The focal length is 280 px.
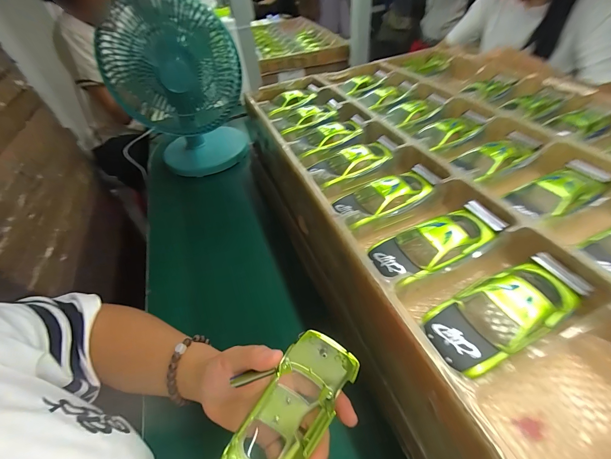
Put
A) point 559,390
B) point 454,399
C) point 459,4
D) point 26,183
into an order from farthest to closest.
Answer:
point 459,4
point 26,183
point 559,390
point 454,399

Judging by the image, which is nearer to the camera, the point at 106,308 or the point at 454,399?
the point at 454,399

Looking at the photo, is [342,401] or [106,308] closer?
[342,401]

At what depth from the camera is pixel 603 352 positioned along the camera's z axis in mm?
208

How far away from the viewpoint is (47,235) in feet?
2.29

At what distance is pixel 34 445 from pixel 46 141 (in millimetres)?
992

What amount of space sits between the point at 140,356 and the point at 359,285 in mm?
264

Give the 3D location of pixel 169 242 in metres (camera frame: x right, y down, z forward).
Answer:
(-0.432, 0.041, 0.884)

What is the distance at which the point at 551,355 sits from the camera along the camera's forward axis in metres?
0.21

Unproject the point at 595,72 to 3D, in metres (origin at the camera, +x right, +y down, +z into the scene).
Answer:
(0.723, -0.392, 0.693)

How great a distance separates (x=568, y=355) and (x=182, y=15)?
671 mm

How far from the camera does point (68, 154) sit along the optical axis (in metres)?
0.94

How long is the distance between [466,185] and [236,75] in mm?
455

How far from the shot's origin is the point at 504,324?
228 millimetres

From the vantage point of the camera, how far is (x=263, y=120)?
42.6cm

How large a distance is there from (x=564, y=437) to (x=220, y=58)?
29.42 inches

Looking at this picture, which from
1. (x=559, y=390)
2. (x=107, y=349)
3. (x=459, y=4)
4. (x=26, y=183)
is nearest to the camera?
(x=559, y=390)

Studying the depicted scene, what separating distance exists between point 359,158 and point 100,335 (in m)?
0.37

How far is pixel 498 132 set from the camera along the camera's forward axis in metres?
0.38

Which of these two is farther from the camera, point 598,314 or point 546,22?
point 546,22

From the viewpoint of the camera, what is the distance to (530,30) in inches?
30.55

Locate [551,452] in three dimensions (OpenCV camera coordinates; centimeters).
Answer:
(15.1, 13.7, 17.0)

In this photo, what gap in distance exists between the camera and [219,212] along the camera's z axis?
796 mm
